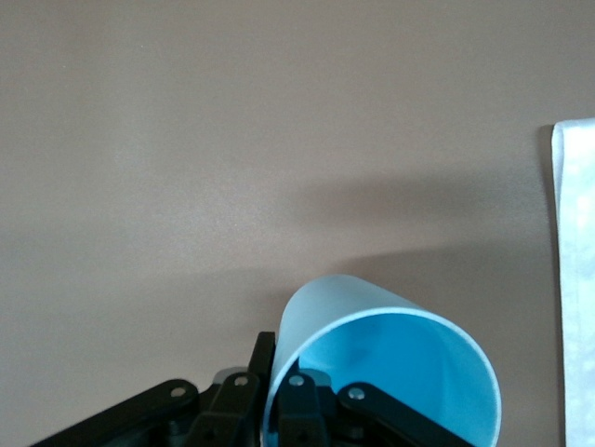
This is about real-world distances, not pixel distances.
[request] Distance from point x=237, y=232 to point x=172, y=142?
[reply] 8.1 cm
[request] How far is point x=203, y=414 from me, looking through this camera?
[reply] 9.4 cm
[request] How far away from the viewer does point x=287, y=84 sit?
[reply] 25.0 cm
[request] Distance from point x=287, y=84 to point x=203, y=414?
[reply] 21.6 cm
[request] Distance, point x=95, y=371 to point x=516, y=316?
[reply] 30.8 cm
